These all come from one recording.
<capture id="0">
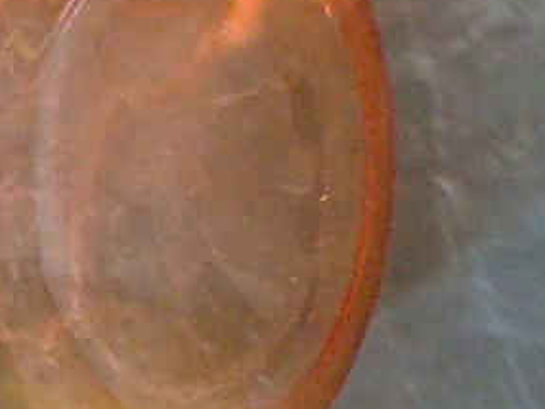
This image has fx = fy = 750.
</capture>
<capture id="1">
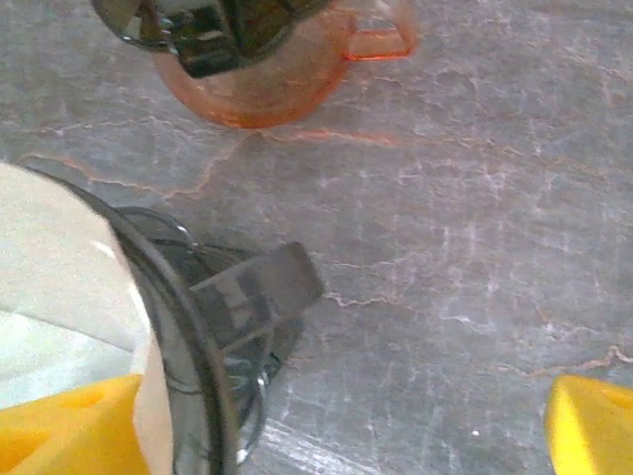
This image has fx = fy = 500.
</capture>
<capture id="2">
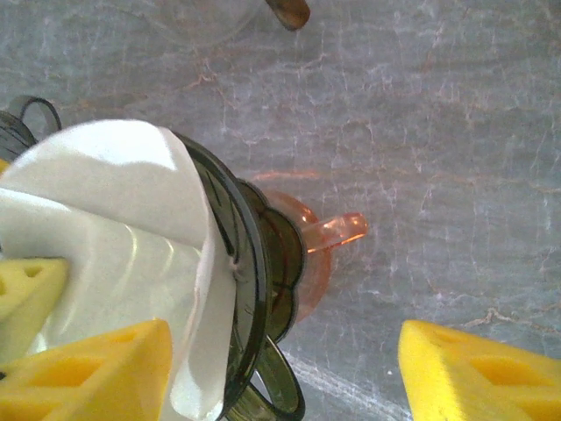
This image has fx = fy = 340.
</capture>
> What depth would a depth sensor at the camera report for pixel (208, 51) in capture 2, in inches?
The estimated depth of pixel (208, 51) in capture 2 from the camera is 11.8 in.
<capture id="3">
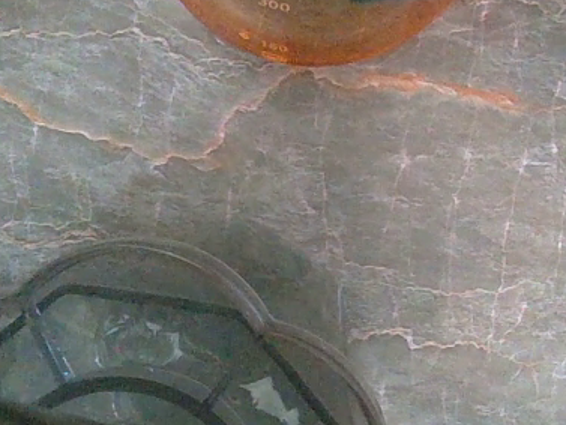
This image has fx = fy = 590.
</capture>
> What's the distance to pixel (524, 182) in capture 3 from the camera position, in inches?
From the lens, pixel (524, 182) in capture 3 is about 7.5 in away.
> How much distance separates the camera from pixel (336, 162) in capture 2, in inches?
Seen from the camera, pixel (336, 162) in capture 2 lies at a depth of 10.4 in.
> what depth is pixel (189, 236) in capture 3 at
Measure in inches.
Pixel (189, 236) in capture 3 appears at a camera distance of 7.9 in.
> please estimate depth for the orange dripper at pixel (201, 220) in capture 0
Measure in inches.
The distance between the lens and the orange dripper at pixel (201, 220) in capture 0 is 4.1 in.
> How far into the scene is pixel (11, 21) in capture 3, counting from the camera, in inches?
The photo places pixel (11, 21) in capture 3 at a depth of 8.0 in.
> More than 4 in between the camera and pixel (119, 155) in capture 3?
yes
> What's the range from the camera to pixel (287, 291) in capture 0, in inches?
The scene depth at pixel (287, 291) in capture 0 is 3.9 in.
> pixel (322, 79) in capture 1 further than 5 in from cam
yes
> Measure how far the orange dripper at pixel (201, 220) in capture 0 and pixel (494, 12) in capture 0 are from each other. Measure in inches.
The distance from the orange dripper at pixel (201, 220) in capture 0 to pixel (494, 12) in capture 0 is 1.8 in.
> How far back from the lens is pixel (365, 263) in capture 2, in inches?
Measured from the camera, pixel (365, 263) in capture 2 is 9.9 in away.
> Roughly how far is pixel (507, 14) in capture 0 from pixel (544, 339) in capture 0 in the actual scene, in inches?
A straight line from pixel (507, 14) in capture 0 to pixel (544, 339) in capture 0 would be 1.4 in long.
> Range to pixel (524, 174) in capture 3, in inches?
Seen from the camera, pixel (524, 174) in capture 3 lies at a depth of 7.5 in.
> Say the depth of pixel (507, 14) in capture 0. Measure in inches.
Seen from the camera, pixel (507, 14) in capture 0 lies at a depth of 3.4 in.
